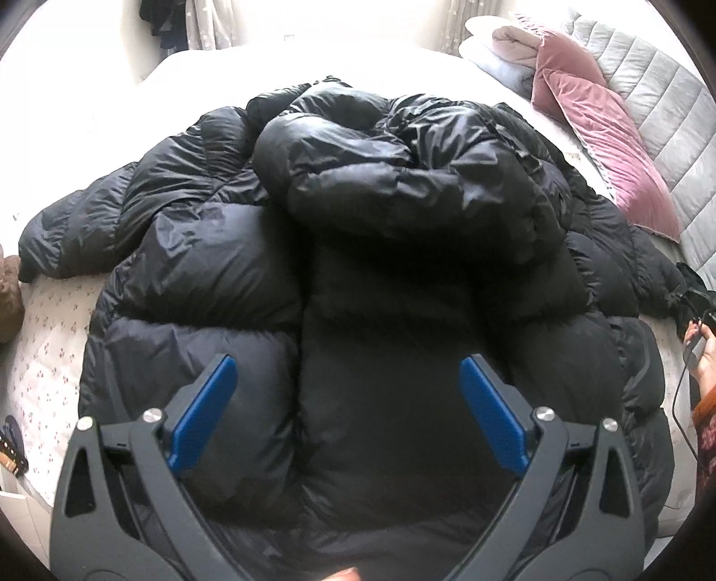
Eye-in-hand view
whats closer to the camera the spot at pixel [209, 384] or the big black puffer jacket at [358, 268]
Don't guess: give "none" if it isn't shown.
spot at pixel [209, 384]

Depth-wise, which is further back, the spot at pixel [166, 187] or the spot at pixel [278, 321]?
spot at pixel [166, 187]

